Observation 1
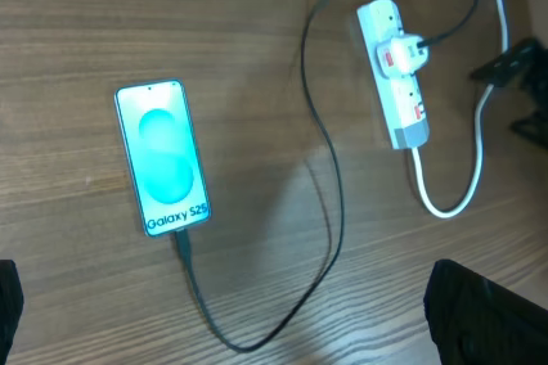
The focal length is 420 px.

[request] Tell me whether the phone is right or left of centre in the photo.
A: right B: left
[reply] B: left
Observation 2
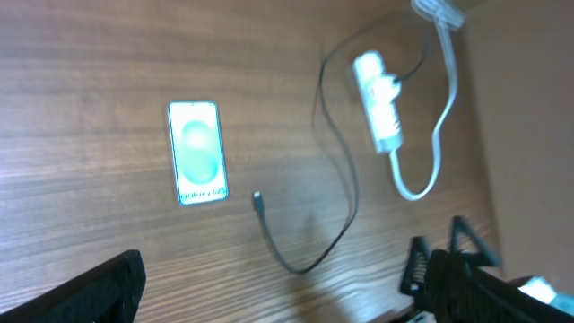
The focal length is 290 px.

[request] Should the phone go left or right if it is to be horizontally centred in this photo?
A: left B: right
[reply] B: right
